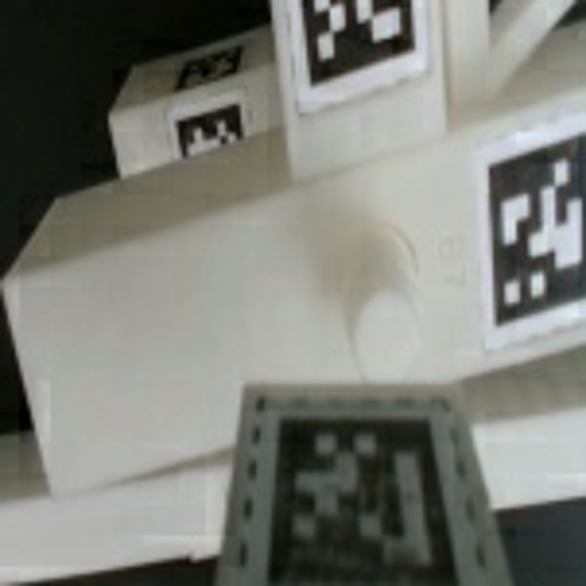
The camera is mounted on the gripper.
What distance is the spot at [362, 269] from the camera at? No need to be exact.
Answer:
It's about 11 cm away.
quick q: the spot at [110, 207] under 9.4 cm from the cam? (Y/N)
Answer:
N
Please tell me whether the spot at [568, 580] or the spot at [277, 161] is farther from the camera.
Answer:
I think the spot at [568, 580].
